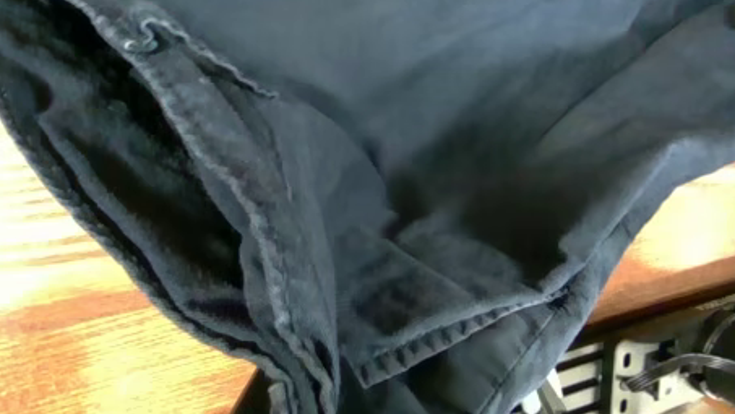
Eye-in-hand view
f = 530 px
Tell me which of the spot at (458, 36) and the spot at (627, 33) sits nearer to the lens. The spot at (458, 36).
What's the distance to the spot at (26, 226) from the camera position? About 0.222 m.
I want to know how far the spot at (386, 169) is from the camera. About 0.247 m.
